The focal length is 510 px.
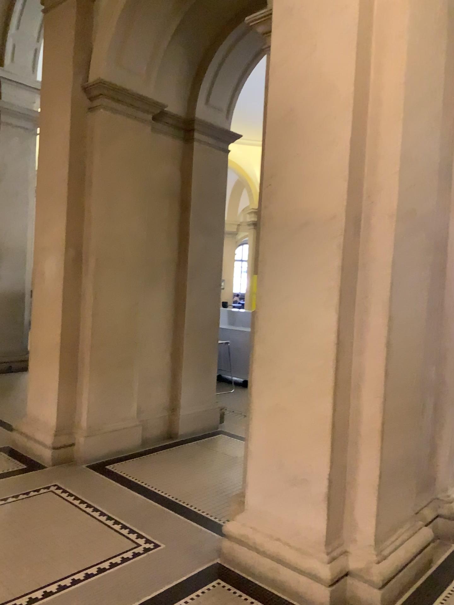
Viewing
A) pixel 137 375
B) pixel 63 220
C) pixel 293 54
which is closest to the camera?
pixel 293 54

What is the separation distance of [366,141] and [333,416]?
4.66 feet

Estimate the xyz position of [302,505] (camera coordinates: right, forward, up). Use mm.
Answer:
(399, 2639, -1095)

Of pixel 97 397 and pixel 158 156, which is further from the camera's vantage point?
pixel 158 156

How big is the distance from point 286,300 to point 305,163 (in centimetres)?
74

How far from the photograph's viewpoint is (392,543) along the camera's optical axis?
2.71m

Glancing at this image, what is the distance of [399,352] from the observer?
2.70 meters

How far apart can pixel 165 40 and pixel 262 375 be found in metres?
3.32

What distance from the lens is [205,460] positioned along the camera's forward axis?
14.5 ft

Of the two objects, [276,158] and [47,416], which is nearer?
[276,158]

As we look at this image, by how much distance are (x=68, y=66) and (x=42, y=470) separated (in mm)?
3413

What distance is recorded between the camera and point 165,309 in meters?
5.00

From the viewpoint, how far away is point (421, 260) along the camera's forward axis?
112 inches

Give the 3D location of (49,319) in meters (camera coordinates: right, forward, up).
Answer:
(-1.51, 4.34, -0.20)

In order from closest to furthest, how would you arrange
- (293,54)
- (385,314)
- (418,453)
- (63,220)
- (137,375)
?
(385,314) → (293,54) → (418,453) → (63,220) → (137,375)

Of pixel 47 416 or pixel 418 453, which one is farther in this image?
pixel 47 416

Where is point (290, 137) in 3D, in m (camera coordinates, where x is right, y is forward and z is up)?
(0.35, 2.75, 0.86)

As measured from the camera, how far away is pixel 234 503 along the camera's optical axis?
307cm

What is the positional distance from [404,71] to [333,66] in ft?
1.17

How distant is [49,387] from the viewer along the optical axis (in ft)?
14.3

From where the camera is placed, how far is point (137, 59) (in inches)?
173

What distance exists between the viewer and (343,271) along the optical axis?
8.41 ft

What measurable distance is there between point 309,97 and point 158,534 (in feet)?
8.89
